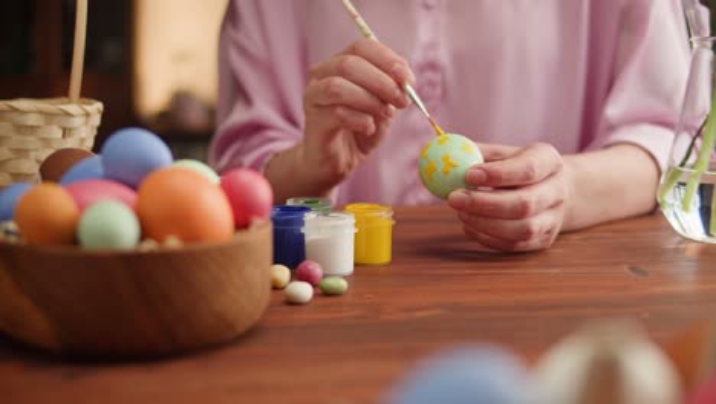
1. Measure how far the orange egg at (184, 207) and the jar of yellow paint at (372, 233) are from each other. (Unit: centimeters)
Somewhere around 25.9 centimeters.
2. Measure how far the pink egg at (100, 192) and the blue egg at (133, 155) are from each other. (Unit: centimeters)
Somewhere around 3.6 centimeters.
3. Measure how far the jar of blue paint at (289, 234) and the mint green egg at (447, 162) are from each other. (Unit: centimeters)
Somewhere around 13.9 centimeters.
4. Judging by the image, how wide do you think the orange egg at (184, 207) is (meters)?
About 0.037 meters across.
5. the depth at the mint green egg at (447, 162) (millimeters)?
I'd estimate 1065 millimeters.
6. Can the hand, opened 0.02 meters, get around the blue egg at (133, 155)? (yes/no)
no
